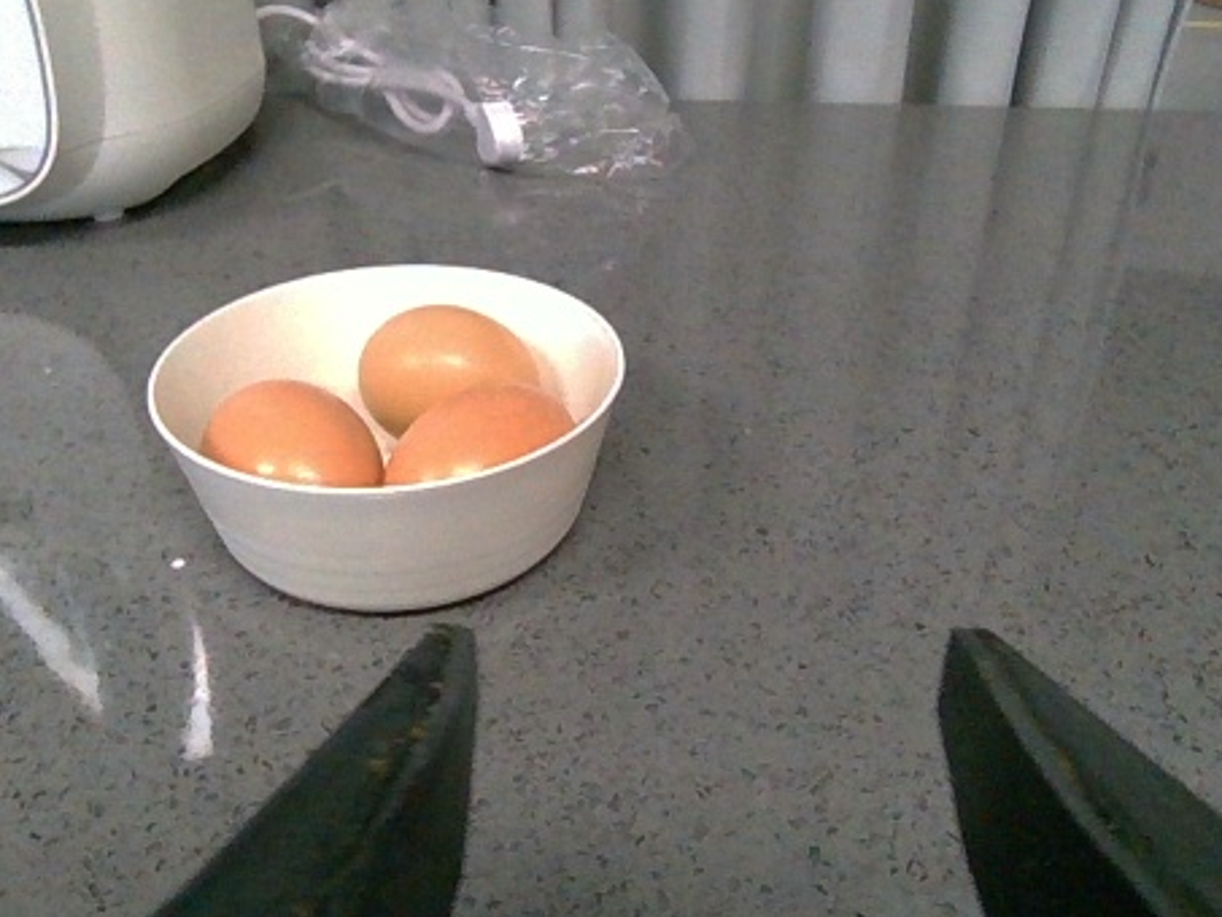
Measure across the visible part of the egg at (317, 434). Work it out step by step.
True size ≈ 4.0 cm
Edge pixels: (212, 420), (375, 443)
Size in pixels = √((375 - 212)² + (443 - 420)²) = 165 px
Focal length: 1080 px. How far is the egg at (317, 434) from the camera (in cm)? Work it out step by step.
Distance = focal length · true size / size in pixels = 1080 · 4.0 / 165 = 26.2 cm
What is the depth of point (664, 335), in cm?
39.4
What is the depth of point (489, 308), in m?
0.317
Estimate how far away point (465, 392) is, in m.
0.271
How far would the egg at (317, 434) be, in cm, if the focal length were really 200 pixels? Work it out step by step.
Distance = focal length · true size / size in pixels = 200 · 4.0 / 165 = 4.8 cm
